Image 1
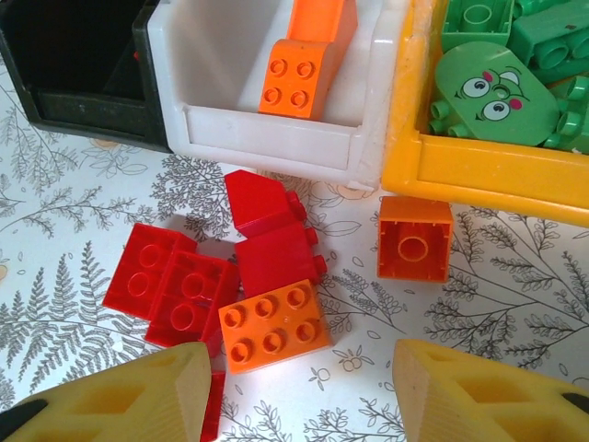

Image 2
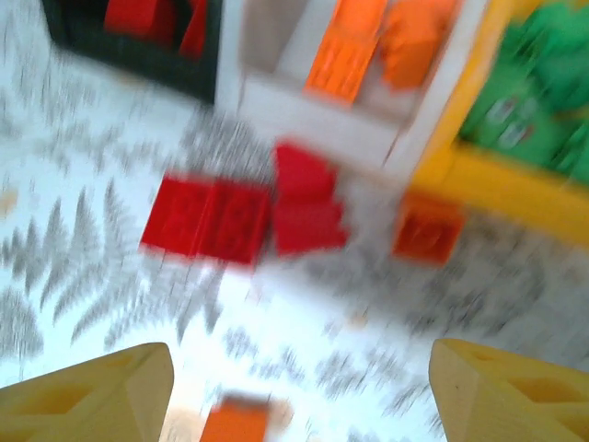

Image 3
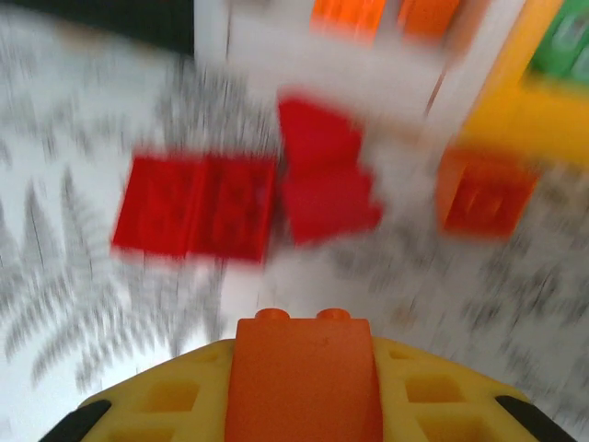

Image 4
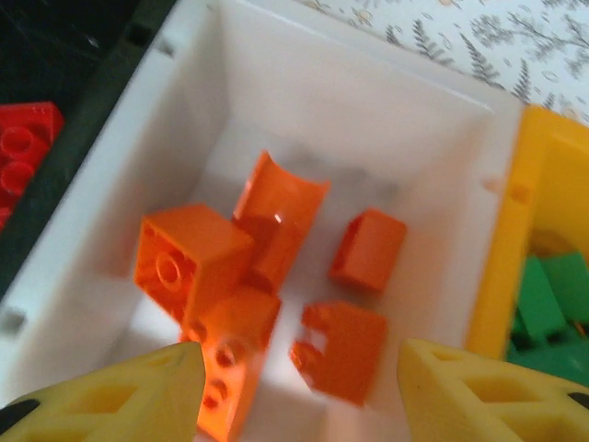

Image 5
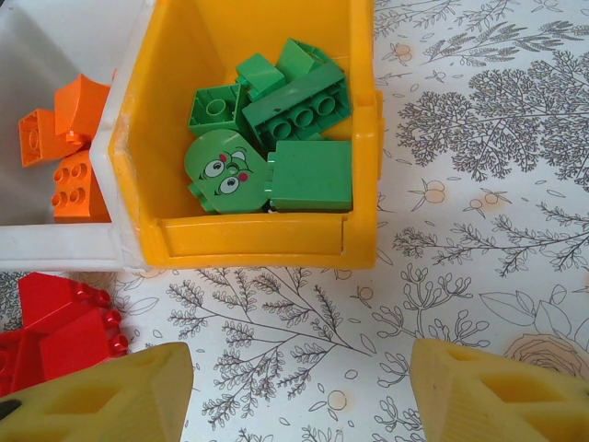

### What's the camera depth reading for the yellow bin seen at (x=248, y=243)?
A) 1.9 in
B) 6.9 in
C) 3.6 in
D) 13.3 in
B)

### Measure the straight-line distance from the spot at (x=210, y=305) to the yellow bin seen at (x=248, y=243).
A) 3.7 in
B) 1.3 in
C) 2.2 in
C)

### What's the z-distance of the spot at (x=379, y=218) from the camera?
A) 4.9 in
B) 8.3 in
B)

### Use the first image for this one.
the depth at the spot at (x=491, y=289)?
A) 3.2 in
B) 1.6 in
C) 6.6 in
C)

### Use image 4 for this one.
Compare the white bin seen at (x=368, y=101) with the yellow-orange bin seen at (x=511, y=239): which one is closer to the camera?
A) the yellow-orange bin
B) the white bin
A)

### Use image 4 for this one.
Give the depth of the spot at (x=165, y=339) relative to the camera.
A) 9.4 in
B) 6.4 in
B)

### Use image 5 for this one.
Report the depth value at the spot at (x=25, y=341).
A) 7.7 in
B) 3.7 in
A)

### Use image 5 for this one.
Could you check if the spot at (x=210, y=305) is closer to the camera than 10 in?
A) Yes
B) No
A)

